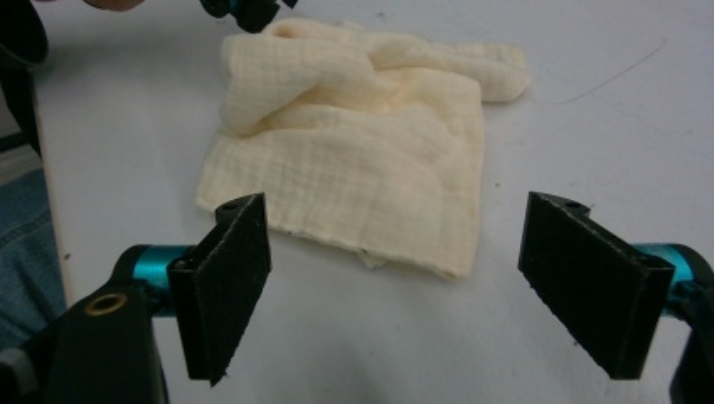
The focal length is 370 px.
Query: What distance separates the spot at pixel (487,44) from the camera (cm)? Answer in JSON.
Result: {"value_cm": 25.9}
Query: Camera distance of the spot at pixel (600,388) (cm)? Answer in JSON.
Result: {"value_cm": 13.1}
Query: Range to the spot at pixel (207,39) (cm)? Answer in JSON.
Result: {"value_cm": 29.6}
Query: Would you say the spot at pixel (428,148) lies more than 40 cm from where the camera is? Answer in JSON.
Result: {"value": false}
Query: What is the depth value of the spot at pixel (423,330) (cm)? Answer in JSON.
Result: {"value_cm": 14.6}
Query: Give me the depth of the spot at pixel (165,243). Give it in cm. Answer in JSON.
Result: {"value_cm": 17.9}
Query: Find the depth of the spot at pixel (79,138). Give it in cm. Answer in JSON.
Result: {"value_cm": 23.2}
